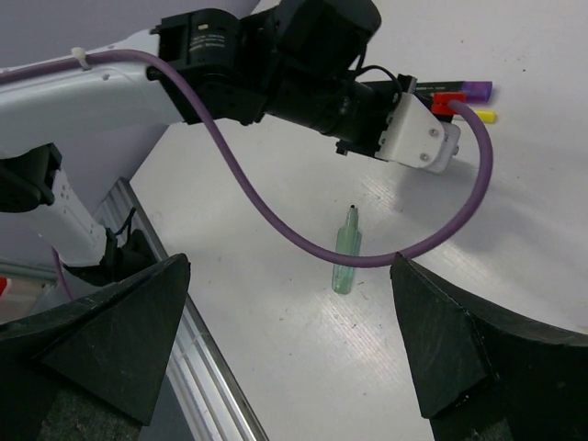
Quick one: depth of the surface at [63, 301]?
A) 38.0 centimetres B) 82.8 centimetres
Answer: B
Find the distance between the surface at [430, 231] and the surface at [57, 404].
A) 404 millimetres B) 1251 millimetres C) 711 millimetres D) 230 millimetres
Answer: A
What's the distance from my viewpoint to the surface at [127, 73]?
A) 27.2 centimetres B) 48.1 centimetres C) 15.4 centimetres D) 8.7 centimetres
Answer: A
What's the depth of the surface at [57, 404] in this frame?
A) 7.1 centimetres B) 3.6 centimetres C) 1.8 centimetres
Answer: A
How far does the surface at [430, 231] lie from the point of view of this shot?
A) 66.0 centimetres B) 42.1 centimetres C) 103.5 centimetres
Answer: B
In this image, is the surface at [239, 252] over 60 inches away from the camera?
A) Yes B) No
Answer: B
